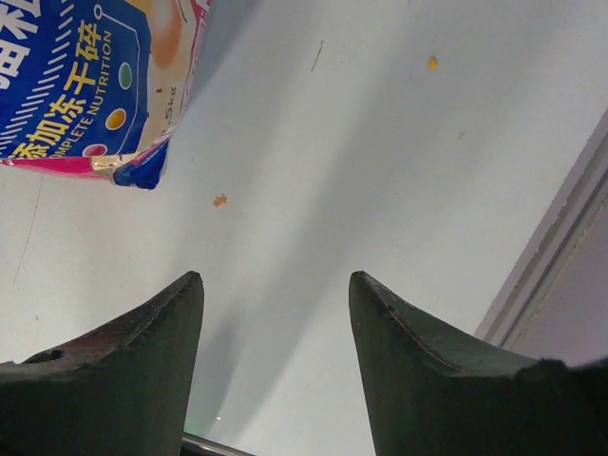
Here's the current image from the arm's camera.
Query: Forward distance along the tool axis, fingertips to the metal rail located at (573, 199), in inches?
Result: About 6.9 in
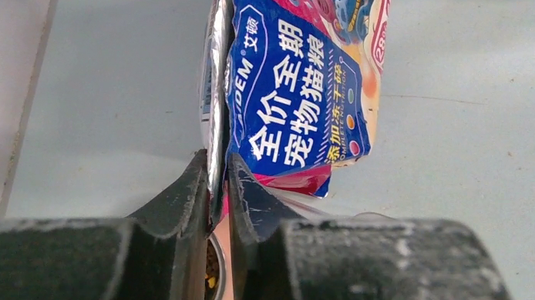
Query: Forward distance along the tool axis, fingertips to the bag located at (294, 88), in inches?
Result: About 2.2 in
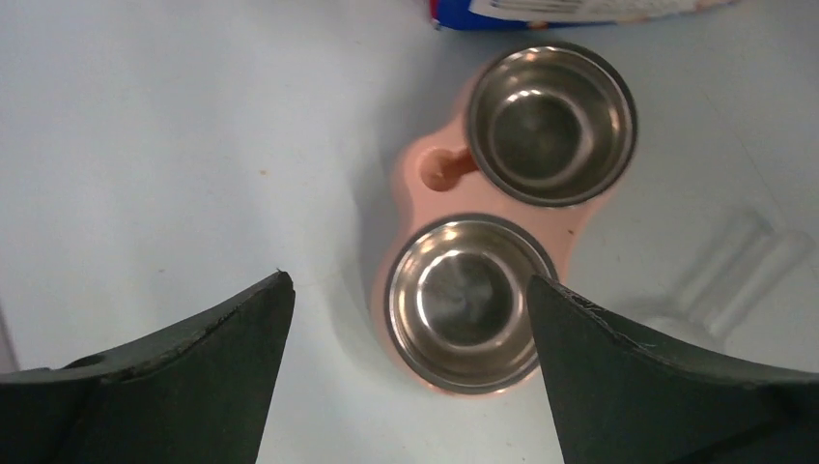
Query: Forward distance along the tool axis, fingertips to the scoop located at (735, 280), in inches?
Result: About 4.5 in
